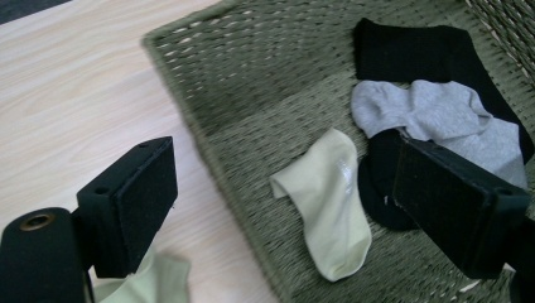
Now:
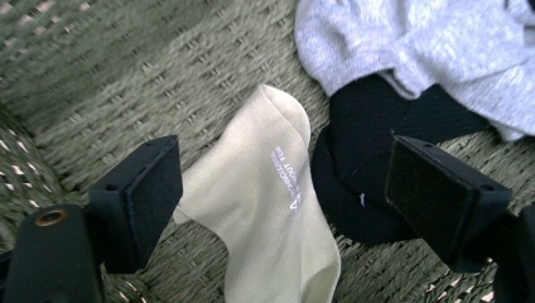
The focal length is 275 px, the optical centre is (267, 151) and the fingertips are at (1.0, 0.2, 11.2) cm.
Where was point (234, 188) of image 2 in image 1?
[313, 180]
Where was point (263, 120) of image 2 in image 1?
[332, 145]
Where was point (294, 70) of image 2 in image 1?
[348, 123]
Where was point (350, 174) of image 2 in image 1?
[380, 183]
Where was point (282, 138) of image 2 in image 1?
[343, 154]
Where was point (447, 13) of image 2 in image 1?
[435, 103]
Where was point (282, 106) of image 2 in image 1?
[342, 140]
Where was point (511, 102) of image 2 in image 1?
[473, 154]
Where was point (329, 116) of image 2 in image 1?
[368, 150]
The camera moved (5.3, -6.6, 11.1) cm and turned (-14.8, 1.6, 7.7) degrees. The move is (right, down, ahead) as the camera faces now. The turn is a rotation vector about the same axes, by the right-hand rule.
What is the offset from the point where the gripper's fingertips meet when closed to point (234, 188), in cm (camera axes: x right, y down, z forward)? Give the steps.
Same point in image 1: (313, 180)
Lens distortion: small
Without the rotation = (313, 180) rotated by (14.8, -1.6, -7.7) degrees = (304, 103)
Parallax in y = 103 - 188 = -85 px
Pixels from centre = 103 - 151 = -48 px
Depth = (focal length · move down - pixels from centre · move ahead) / parallax = (275 · (-6.6) - (-48) · 11.1) / (-85) = (-1815 - (-532.8)) / (-85) = -1282.2 / (-85) = 15.1 cm
Right of the camera = (x - centre x) · depth / focal length = (234 - 267) · 15.1 / 275 = -1.8 cm
Down from the camera = (y - centre y) · depth / focal length = (188 - 151) · 15.1 / 275 = 2.0 cm
Offset = (right, down, depth) - fingertips = (-1.8, 2.0, 15.1) - (1.0, 0.2, 11.2) = (-2.8, 1.8, 3.9) cm
Is that point where the fingertips would close? no
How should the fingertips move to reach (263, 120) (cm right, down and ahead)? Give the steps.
Same point in image 1: (332, 145)
Lens distortion: small
Without the rotation = (332, 145) rotated by (14.8, -1.6, -7.7) degrees = (320, 64)
Parallax in x = 320 - 263 = 57 px
Pixels from centre = 320 - 267 = 53 px
Depth = (focal length · move right - pixels from centre · move ahead) / parallax = (275 · 5.3 - 53 · 11.1) / 57 = (1457.5 - 588.3) / 57 = 869.2 / 57 = 15.2 cm
Right of the camera = (x - centre x) · depth / focal length = (263 - 267) · 15.2 / 275 = -0.2 cm
Down from the camera = (y - centre y) · depth / focal length = (120 - 151) · 15.2 / 275 = -1.7 cm
Offset = (right, down, depth) - fingertips = (-0.2, -1.7, 15.2) - (1.0, 0.2, 11.2) = (-1.2, -1.9, 4.0) cm
Is that point where the fingertips would close? no
